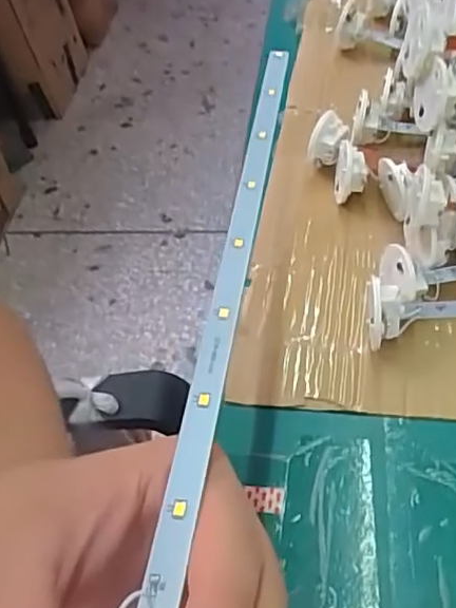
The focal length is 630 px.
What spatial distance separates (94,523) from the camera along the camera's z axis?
6.70 inches

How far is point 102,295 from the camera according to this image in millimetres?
1517

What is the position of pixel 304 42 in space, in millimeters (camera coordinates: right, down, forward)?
(67, -222, 542)

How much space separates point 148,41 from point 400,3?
6.946ft

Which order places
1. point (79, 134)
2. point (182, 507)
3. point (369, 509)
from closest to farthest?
point (182, 507), point (369, 509), point (79, 134)

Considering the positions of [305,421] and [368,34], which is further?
[368,34]

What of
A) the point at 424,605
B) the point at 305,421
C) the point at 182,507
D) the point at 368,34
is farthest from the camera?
the point at 368,34

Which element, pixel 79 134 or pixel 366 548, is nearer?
pixel 366 548

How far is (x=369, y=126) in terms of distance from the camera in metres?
0.429

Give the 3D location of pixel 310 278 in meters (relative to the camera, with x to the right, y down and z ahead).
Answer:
(0.051, -0.015, 0.381)

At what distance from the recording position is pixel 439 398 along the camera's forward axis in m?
0.309

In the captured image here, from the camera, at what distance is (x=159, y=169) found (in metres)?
1.802

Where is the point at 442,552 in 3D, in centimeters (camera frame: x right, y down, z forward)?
(9.4, 10.8, 26.3)

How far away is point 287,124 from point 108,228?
1.254 m

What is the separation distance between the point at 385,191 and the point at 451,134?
0.171 ft

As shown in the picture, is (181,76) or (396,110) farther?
(181,76)

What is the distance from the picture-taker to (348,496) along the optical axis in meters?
0.287

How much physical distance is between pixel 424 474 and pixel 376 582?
0.182ft

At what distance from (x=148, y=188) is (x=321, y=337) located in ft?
4.890

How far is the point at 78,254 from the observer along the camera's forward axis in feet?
5.376

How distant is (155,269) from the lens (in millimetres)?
1536

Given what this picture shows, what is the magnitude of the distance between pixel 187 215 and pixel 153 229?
97 millimetres

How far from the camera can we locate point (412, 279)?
0.325 meters
